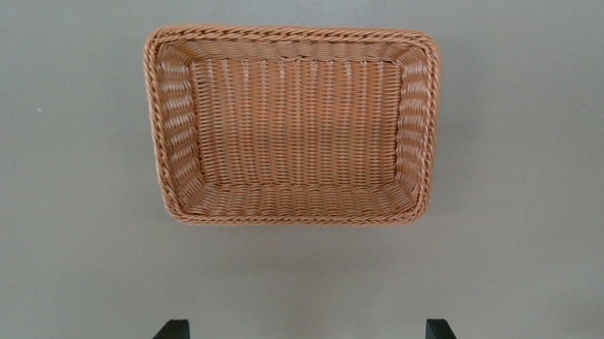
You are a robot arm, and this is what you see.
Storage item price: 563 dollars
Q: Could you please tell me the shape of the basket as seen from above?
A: Rectangular with rounded corners
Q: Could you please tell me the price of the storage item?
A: 563 dollars
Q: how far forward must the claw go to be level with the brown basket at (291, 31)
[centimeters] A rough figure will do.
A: 31 cm more.
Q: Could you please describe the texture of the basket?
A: It has a woven, wicker-like texture with a braided rim.
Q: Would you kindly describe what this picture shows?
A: An empty brown basket rests on a plain grey surface, with two dark gripper tips visible at the bottom edge.
